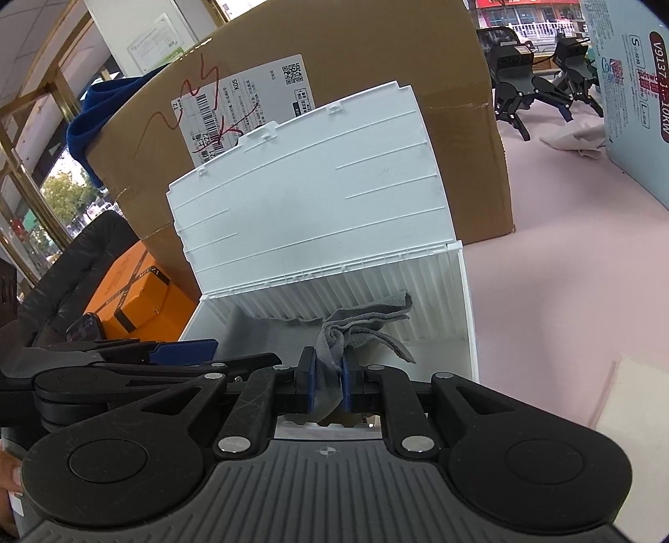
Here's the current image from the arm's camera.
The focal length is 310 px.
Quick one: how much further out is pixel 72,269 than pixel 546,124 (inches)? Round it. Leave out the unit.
39
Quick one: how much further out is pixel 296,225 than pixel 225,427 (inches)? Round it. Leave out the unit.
6
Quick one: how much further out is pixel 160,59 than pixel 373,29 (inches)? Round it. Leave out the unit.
38
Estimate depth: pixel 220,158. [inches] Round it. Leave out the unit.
8
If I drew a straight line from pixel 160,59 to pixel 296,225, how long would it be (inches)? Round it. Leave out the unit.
65
